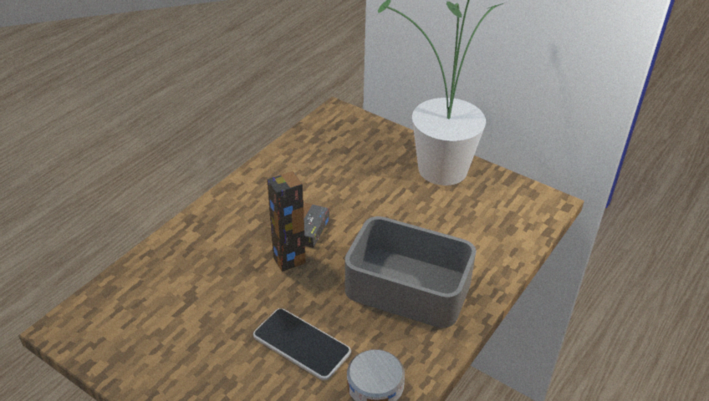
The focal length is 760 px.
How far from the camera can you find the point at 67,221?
2.63 m

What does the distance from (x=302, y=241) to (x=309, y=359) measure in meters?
0.21

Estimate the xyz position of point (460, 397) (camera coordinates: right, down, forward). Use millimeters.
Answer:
(295, 548, 2126)

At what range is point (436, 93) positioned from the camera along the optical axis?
1.72 metres

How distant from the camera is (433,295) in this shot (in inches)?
46.44

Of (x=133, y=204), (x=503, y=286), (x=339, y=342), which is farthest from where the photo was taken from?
(x=133, y=204)

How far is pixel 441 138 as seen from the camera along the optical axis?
1.39m

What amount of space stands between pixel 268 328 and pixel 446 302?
283 mm

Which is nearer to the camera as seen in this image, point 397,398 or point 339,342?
point 397,398

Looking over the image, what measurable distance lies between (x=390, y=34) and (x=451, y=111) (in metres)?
0.34

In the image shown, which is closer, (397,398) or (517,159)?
(397,398)

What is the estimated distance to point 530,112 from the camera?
159.9cm

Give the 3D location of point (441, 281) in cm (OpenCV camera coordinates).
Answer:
(14.8, 13.8, 129.3)

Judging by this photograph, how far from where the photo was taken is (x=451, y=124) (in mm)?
1427

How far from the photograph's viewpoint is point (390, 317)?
123.9cm

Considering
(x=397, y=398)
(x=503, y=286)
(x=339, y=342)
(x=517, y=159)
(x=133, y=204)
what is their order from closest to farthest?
1. (x=397, y=398)
2. (x=339, y=342)
3. (x=503, y=286)
4. (x=517, y=159)
5. (x=133, y=204)

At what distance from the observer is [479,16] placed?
1.54m

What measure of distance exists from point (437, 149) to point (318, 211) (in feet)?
0.82

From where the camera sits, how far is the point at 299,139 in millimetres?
1592

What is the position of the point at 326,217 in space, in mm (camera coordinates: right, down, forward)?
(-51, 31, 1389)

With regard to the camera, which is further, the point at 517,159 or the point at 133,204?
the point at 133,204

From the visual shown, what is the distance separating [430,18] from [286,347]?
0.80 meters

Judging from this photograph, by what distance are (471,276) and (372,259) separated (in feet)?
0.58
